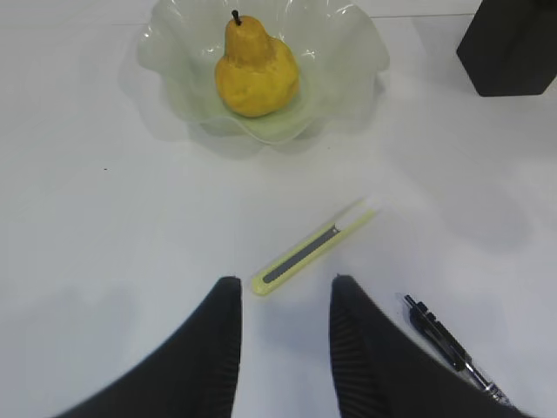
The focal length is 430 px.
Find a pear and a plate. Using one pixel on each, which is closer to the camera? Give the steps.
Pear: at (254, 68), depth: about 35.3 cm
Plate: at (357, 51), depth: about 40.4 cm
Comparison: 35.3 < 40.4
Closer: pear
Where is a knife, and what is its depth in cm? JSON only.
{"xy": [314, 249], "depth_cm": 32.5}
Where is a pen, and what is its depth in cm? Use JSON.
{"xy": [448, 344], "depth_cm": 29.3}
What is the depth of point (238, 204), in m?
0.35
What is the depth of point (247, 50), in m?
0.34
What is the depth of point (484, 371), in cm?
29.4
